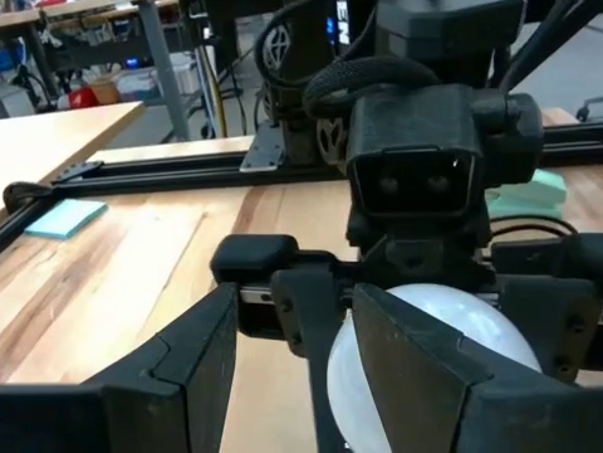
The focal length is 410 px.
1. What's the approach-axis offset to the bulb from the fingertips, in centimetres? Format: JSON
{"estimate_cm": 1}
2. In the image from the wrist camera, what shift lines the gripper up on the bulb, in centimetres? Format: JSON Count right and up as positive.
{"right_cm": 5, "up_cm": -1}
